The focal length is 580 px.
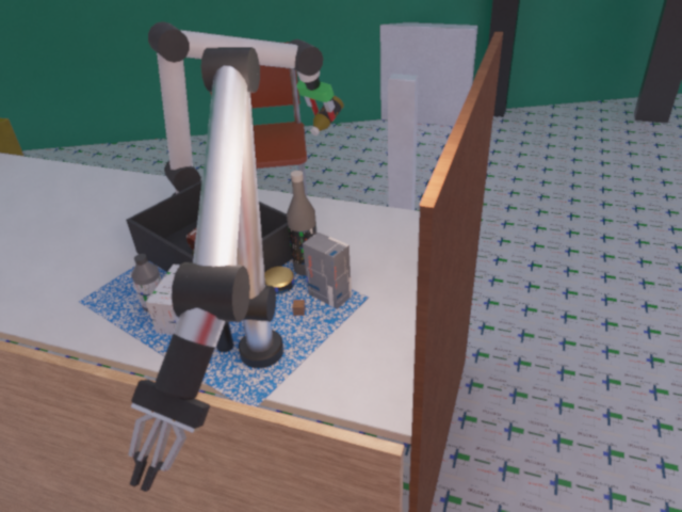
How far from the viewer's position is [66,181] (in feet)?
6.95

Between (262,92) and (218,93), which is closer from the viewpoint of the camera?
(218,93)

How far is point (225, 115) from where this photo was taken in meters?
0.97

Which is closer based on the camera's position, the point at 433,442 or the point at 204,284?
the point at 204,284

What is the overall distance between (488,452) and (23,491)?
1.38m

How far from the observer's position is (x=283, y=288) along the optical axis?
1.53m

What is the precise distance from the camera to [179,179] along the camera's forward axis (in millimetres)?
1828

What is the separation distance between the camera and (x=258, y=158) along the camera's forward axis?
8.535 ft

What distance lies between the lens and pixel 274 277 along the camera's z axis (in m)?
1.55

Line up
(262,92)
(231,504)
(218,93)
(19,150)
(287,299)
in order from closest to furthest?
(218,93), (231,504), (287,299), (19,150), (262,92)

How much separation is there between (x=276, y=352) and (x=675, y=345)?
5.466ft

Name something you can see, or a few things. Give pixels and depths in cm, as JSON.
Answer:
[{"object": "bottle", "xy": [324, 116], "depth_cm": 202.4}, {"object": "box", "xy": [327, 270], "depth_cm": 142.7}, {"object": "can", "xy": [280, 280], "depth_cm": 153.9}]

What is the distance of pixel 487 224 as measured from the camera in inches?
114.16

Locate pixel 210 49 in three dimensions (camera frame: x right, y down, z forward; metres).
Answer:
(-0.239, -0.377, 1.055)

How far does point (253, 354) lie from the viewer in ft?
4.35

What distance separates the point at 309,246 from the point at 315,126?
0.74 m

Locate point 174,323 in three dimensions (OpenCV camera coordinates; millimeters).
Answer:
(-409, 166, 1415)

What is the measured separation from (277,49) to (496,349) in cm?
134.9
